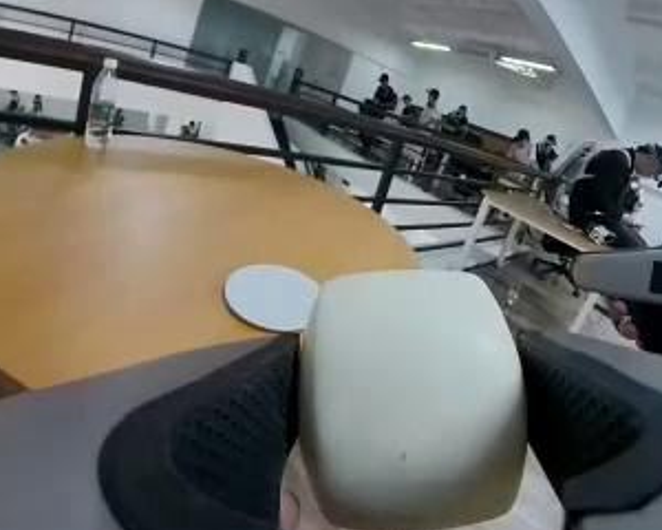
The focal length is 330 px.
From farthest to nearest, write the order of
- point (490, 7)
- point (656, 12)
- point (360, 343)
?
point (490, 7) > point (656, 12) > point (360, 343)

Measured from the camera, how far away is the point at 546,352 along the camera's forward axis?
0.075 meters

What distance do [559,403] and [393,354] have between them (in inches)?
1.65

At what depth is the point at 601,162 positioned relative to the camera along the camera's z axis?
65.39 inches

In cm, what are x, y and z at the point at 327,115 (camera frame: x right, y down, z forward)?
(-3.0, -60.1, 127.8)

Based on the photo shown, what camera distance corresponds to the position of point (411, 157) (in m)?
4.936

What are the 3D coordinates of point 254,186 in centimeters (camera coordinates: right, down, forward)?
(-21.1, -20.5, 89.9)

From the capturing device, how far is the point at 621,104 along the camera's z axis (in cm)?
365.8

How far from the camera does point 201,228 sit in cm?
63.7

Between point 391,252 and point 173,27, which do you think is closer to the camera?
point 391,252

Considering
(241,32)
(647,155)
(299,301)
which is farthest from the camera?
(241,32)

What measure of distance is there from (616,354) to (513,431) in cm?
3.3

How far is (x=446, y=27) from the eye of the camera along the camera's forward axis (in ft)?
17.490

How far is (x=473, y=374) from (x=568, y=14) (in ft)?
10.214

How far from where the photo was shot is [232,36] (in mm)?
5433

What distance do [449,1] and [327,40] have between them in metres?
2.919

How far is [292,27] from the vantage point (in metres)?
5.796

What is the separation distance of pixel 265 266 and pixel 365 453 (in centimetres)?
52.2

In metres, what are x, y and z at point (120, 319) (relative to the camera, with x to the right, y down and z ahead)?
(-0.255, 0.074, 0.400)

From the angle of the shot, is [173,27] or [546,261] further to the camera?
[173,27]

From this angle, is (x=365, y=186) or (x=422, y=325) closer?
(x=422, y=325)

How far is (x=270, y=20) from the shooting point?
5561 mm

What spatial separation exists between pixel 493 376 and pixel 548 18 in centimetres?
278.6
